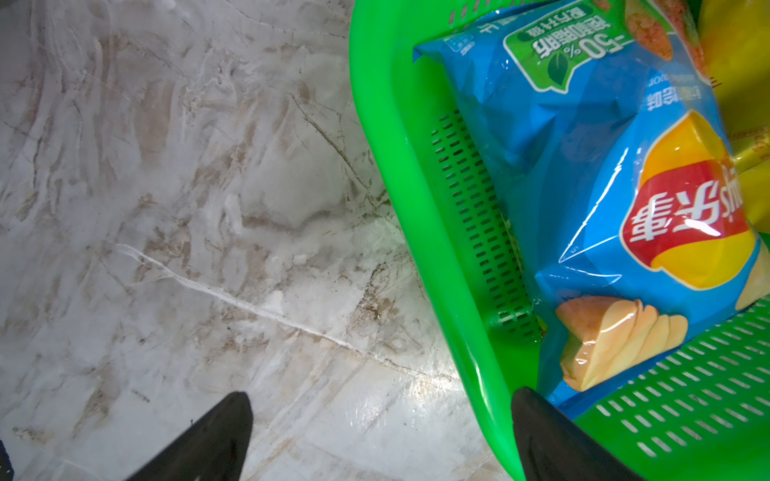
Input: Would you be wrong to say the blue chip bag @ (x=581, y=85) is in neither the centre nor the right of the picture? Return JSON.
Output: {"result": "yes"}
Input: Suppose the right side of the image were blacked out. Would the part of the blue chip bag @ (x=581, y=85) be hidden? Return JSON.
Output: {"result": "yes"}
